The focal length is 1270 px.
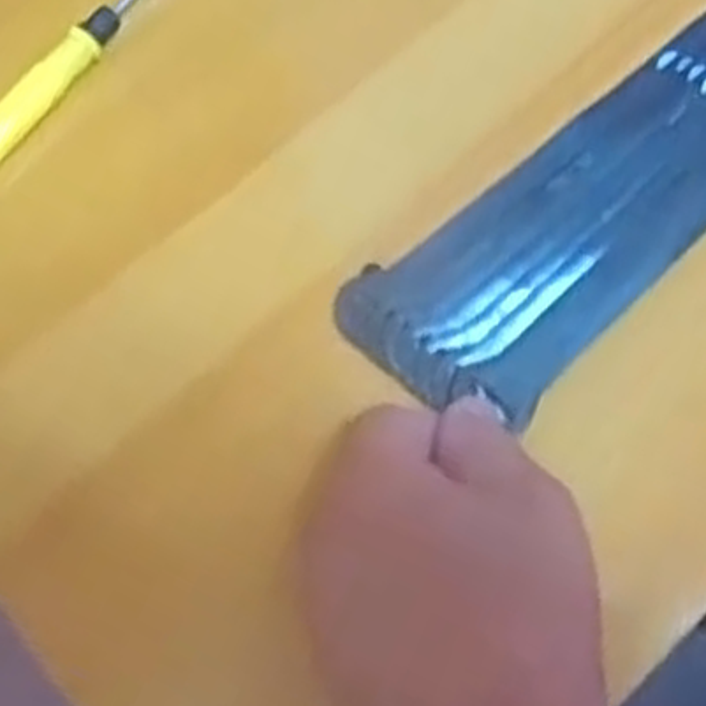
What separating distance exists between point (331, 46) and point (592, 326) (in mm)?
147

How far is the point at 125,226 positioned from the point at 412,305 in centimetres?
10.7

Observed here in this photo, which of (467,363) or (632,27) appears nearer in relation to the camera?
(467,363)

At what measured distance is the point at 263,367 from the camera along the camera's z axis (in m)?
0.434

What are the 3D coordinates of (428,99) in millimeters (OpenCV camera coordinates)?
(29, -96, 472)

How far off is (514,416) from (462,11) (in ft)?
0.527

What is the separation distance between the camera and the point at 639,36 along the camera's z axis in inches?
18.98

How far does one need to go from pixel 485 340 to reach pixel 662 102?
0.373 feet

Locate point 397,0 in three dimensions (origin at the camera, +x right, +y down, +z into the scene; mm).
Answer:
(17, -137, 483)

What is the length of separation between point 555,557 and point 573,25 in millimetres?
229

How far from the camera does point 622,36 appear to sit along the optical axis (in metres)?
0.482

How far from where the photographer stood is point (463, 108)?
0.473 meters

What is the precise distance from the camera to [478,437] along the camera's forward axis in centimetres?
38.8

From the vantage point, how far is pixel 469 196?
0.464 metres

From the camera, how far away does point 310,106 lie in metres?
0.478

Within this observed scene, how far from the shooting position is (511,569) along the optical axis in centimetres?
34.4

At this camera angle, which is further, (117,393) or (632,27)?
(632,27)

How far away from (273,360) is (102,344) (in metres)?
0.057

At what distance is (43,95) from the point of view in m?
0.466

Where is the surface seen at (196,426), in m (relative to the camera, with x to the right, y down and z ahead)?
(-0.051, 0.023, 0.429)
